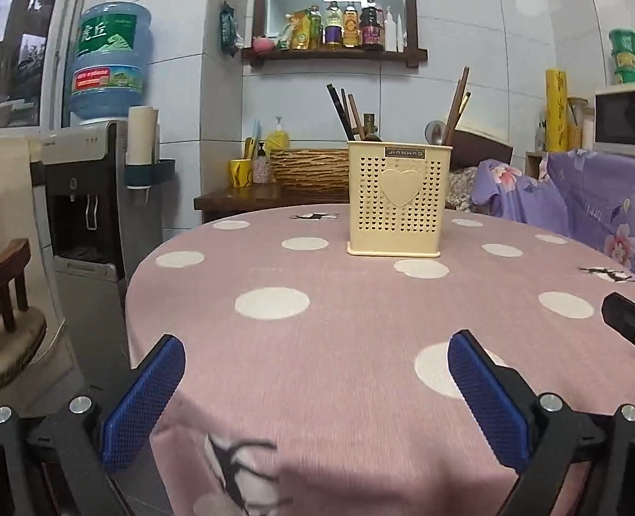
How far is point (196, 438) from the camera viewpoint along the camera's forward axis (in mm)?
171

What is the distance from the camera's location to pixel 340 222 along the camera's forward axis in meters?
0.639

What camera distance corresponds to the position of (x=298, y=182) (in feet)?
3.169

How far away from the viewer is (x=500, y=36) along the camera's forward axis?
104.5cm

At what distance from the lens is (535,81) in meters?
1.089

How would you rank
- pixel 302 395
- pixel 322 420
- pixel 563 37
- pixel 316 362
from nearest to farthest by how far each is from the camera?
1. pixel 322 420
2. pixel 302 395
3. pixel 316 362
4. pixel 563 37

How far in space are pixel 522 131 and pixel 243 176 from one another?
4.033ft

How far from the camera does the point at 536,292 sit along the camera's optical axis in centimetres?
31.6

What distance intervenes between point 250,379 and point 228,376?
0.016 meters

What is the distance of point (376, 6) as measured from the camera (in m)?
1.002

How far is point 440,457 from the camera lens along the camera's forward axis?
0.451 ft

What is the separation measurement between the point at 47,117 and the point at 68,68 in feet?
0.637

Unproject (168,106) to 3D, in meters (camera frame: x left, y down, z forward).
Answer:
(0.499, -0.501, 0.927)

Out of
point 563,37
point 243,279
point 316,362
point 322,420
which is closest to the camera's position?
point 322,420

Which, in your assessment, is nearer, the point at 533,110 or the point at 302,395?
the point at 302,395

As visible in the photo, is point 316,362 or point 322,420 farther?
point 316,362

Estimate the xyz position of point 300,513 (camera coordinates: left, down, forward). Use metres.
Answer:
(0.009, 0.144, 0.142)

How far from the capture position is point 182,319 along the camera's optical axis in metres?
0.272

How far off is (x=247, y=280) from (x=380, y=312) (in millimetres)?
153

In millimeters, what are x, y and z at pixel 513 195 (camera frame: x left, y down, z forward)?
(-565, -173, 809)

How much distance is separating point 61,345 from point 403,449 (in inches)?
47.85

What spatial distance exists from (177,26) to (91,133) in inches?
19.31

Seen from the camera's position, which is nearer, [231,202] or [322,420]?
[322,420]
